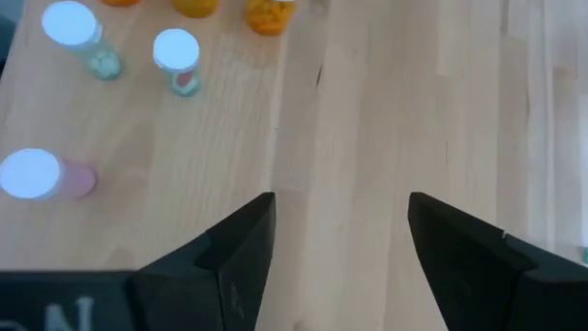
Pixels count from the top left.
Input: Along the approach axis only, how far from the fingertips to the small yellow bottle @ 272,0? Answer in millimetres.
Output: 155 millimeters or so.
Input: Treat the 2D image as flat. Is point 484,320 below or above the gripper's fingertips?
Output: Point 484,320 appears below the gripper's fingertips in the 2D image.
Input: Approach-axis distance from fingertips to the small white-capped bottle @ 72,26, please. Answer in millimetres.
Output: 96 millimeters or so.
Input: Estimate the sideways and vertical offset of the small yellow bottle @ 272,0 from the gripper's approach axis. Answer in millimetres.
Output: Move 39 millimeters to the left and 83 millimeters up.
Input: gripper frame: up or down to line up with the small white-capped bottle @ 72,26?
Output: Go up.
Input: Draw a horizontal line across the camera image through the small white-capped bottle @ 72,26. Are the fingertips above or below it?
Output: The fingertips appear below the small white-capped bottle @ 72,26 in the camera image.
